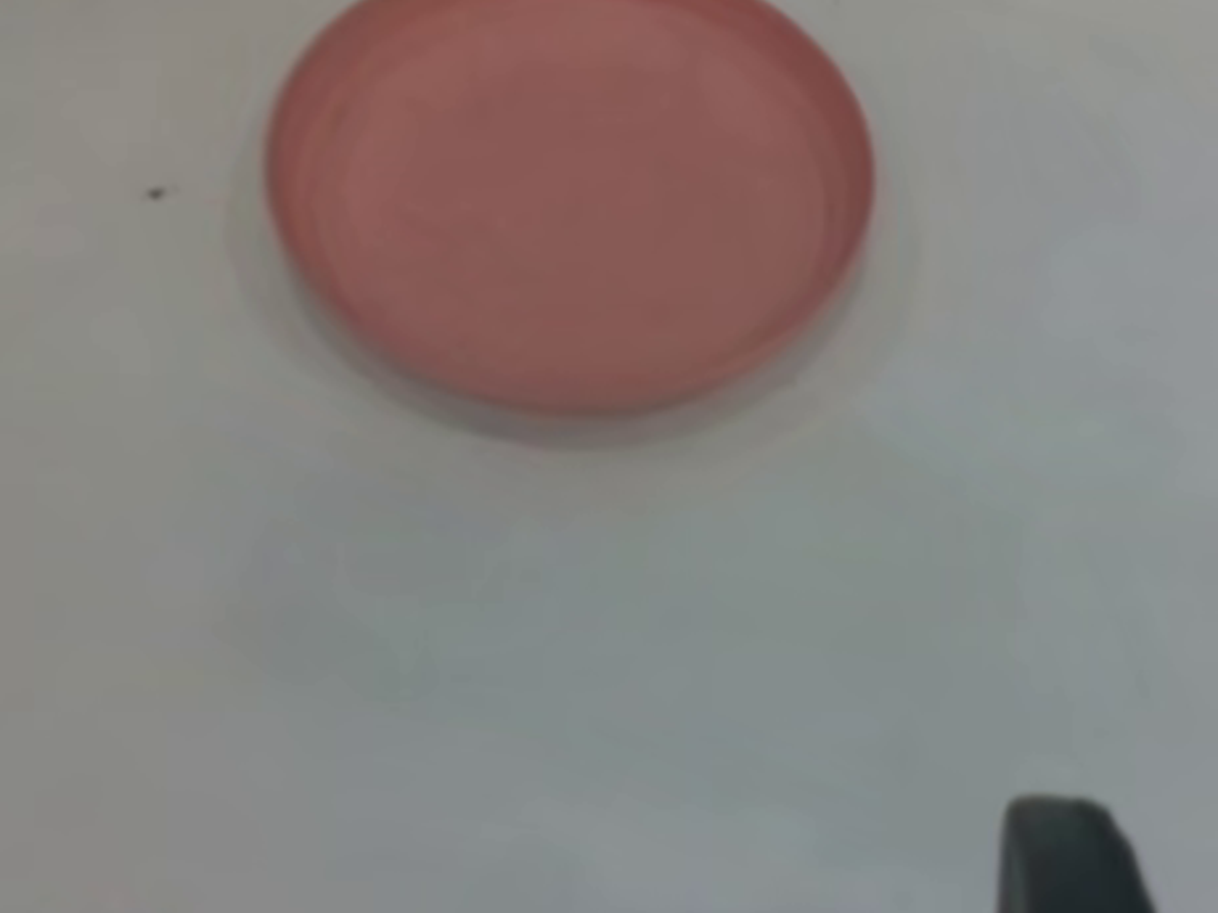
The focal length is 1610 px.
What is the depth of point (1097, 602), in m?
0.492
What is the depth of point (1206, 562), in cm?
50.2
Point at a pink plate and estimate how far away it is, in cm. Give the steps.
Pixel: (567, 168)
Opposite edges: (268, 181), (872, 181)
Size in the image = 872 − 268 = 604 px
Physical size ≈ 20.4 cm
Depth = focal length × physical size / size in the image = 1610 × 20.4 / 604 = 54.4 cm
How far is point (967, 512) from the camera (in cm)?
50.5
